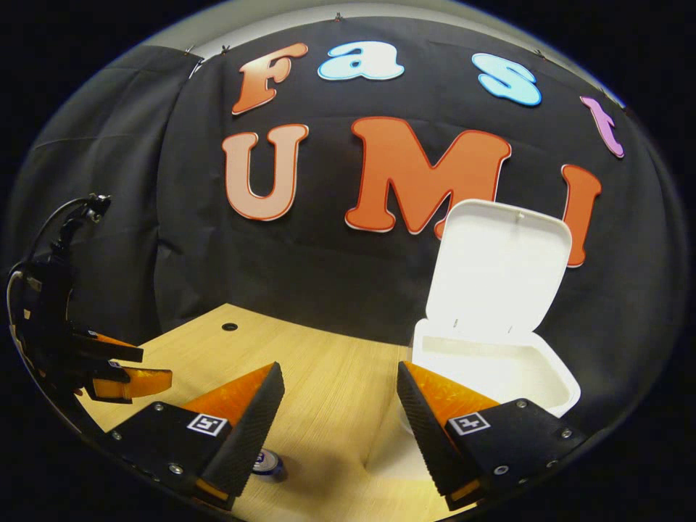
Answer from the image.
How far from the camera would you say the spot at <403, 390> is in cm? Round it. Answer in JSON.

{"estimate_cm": 12}

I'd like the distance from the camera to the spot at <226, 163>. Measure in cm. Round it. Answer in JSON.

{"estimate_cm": 58}

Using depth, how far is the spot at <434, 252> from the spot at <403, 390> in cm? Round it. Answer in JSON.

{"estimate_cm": 42}

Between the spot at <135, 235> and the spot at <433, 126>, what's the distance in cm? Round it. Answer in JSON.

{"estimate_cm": 87}

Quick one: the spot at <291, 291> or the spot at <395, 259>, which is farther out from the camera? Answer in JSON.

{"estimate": "spot at <291, 291>"}

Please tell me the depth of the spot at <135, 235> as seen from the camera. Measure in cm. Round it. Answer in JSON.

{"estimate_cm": 52}

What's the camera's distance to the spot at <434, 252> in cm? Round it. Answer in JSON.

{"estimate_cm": 49}

